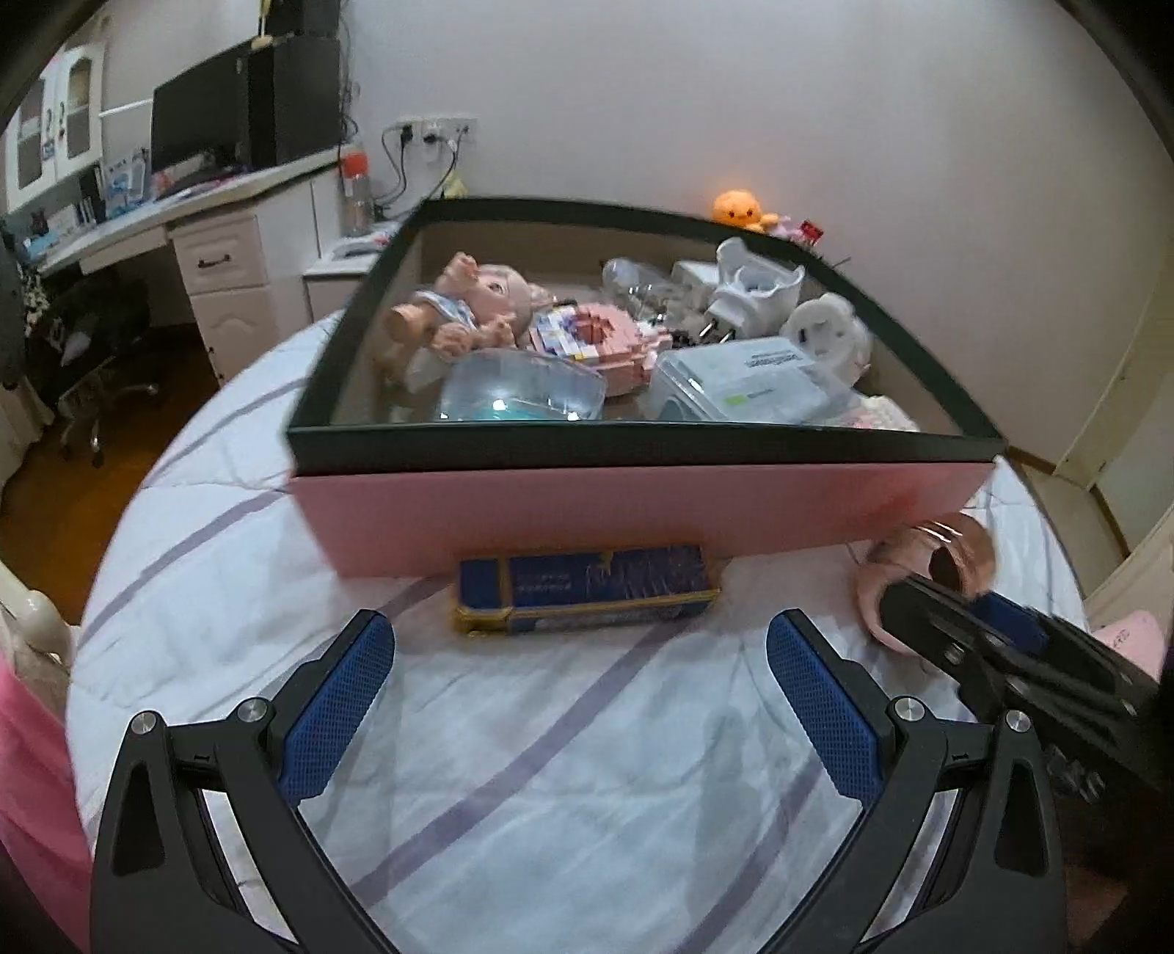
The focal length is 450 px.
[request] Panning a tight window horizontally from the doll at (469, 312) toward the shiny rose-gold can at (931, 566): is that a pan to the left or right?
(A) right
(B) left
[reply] A
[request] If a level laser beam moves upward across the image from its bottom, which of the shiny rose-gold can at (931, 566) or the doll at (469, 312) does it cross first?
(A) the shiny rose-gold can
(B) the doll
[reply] A
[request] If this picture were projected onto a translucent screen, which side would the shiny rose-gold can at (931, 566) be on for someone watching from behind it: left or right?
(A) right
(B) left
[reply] B
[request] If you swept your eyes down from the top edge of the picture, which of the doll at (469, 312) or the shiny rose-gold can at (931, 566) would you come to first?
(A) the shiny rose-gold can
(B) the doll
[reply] B
